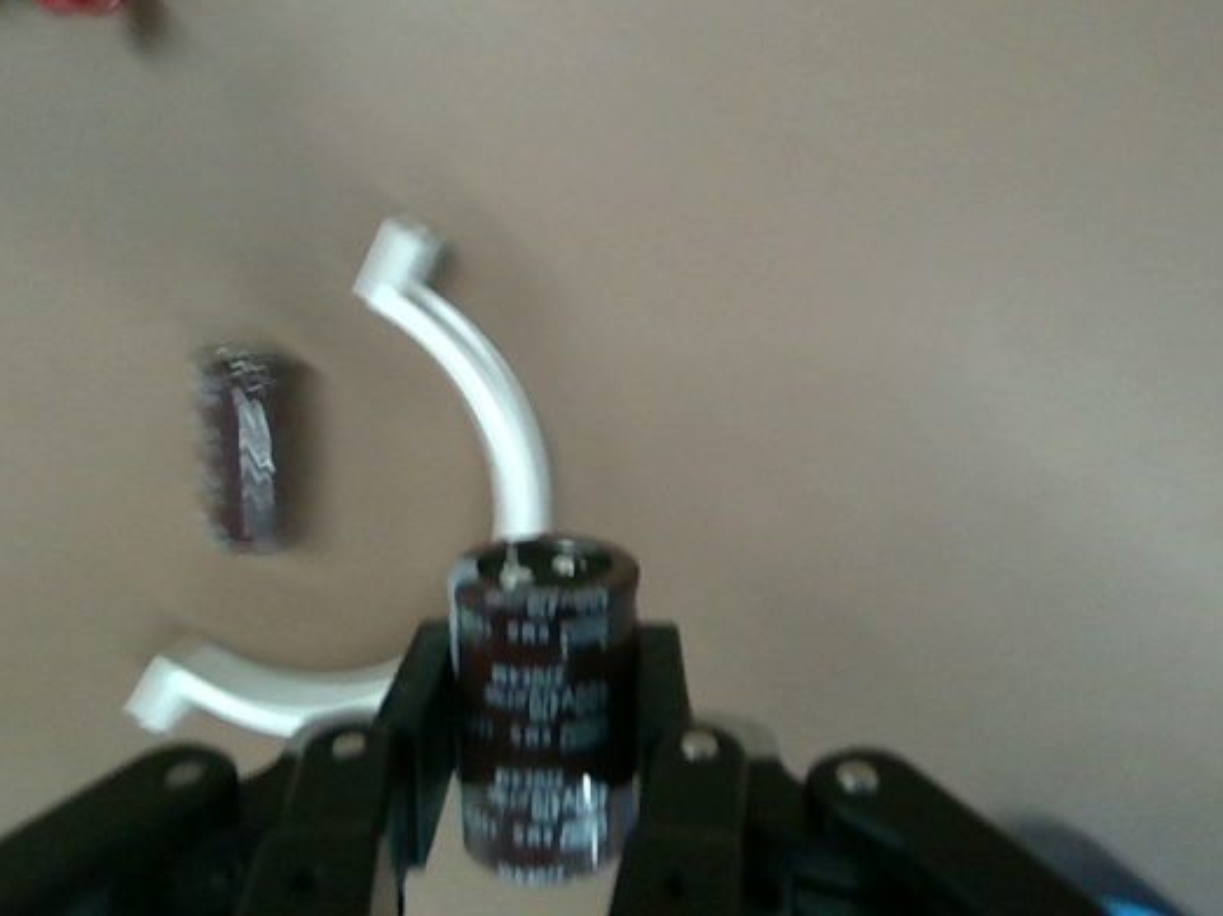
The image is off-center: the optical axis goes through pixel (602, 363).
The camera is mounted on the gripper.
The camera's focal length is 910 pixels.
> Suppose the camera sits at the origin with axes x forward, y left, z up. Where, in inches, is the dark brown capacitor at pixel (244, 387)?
11.2, 4.4, -0.3
